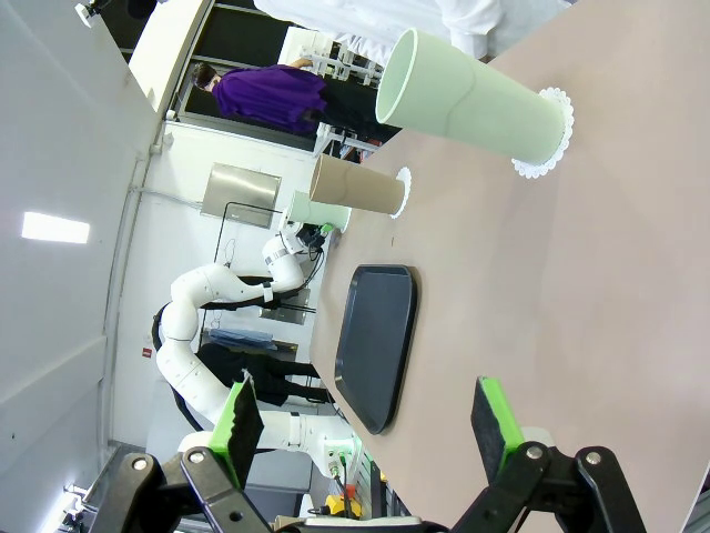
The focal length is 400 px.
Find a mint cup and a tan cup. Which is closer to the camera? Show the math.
Mint cup: pixel (437, 91), depth ≈ 27.8 cm
Tan cup: pixel (341, 182), depth ≈ 65.1 cm
Compare the depths: 27.8 < 65.1
Closer: mint cup
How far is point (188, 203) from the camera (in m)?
4.252
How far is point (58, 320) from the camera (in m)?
2.704
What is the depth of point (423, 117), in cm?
29.7
